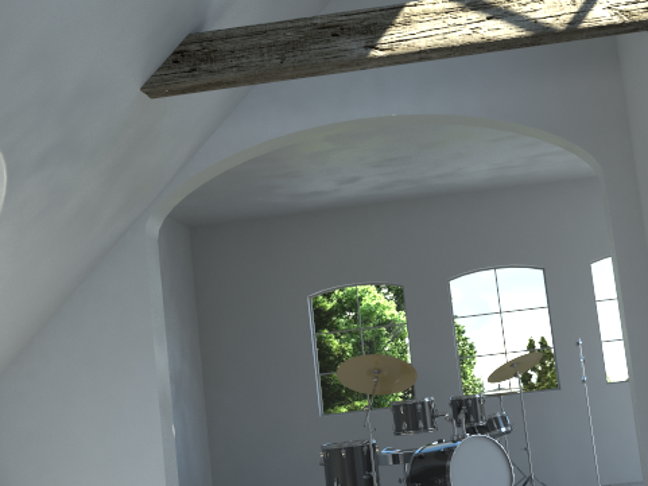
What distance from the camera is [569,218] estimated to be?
1155cm

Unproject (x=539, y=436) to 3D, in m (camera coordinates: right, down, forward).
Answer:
(2.06, 1.85, 11.36)

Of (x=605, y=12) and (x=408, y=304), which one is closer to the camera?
(x=605, y=12)

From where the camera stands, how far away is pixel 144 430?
21.8 ft

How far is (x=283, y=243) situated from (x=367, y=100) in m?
5.35

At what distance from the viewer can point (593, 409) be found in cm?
1131

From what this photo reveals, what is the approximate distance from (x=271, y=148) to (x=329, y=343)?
5.17 meters

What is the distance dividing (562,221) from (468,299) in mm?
1196

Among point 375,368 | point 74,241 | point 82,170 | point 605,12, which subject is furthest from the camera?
point 375,368

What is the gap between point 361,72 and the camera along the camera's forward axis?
22.0 ft

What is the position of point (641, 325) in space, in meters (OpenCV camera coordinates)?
(1.70, 0.44, 6.32)

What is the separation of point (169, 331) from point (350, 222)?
2.18 m

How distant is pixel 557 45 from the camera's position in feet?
21.5

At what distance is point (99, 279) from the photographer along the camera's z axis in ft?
22.3

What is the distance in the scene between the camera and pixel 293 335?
38.7ft

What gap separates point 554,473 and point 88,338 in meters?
5.97

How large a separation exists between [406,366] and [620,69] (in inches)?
132

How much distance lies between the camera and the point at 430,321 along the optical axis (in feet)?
38.2

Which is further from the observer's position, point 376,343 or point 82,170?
point 376,343

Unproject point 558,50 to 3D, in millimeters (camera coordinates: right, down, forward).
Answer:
(1300, -1068, 6554)

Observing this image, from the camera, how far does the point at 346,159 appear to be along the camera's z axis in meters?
9.46

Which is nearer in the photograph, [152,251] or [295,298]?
[152,251]

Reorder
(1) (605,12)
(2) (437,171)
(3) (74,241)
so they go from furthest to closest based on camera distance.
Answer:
(2) (437,171), (3) (74,241), (1) (605,12)
